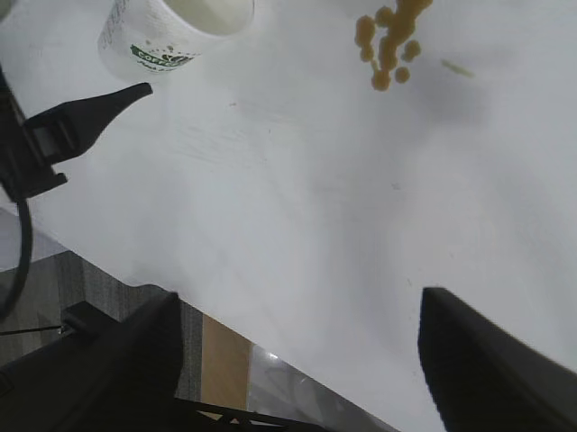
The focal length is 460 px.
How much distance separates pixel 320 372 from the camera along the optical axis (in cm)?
36.9

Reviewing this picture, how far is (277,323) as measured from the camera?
0.383 metres

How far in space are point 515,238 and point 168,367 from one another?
0.750 ft

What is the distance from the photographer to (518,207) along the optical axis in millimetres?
268

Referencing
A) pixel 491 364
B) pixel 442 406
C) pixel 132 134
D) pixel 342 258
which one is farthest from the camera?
pixel 132 134

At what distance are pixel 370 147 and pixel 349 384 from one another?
183 millimetres

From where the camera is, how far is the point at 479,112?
26.7cm

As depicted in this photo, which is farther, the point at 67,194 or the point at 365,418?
the point at 67,194

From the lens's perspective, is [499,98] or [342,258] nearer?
[499,98]

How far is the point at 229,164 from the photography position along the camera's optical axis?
1.245ft

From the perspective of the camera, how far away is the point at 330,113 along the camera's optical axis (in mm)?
320

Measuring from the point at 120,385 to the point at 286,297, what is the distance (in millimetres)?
294

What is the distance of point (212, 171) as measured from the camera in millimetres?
391

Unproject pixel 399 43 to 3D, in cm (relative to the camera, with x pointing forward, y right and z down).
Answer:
(28.2, 6.6, -9.9)

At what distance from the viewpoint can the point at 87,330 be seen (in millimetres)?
520

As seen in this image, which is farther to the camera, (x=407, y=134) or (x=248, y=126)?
(x=248, y=126)

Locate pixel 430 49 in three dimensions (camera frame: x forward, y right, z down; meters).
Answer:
(0.273, 0.082, -0.092)

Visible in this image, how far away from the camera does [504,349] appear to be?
0.285ft

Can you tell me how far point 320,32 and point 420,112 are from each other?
0.087m

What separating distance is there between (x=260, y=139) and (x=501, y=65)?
0.572ft

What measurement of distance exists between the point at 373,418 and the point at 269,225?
0.170 metres

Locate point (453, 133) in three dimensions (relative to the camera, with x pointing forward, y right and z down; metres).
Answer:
(0.278, 0.097, -0.043)

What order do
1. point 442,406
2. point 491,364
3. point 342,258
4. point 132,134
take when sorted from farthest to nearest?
point 132,134, point 342,258, point 442,406, point 491,364
